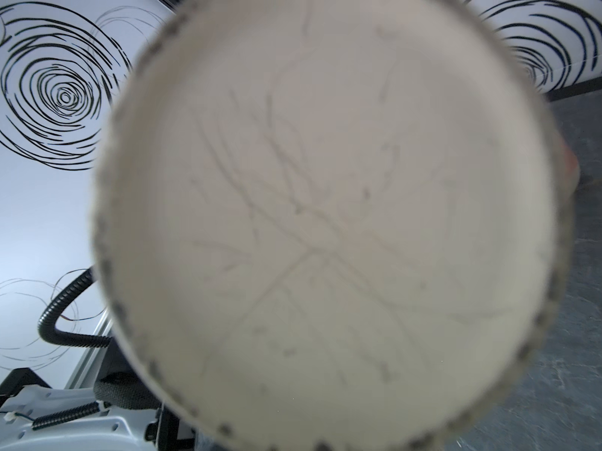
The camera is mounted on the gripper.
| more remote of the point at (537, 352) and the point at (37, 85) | the point at (37, 85) |
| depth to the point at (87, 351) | 590 mm |
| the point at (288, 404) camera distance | 66 mm |
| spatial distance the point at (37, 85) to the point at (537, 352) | 937 mm |
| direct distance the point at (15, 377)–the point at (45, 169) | 463 mm |
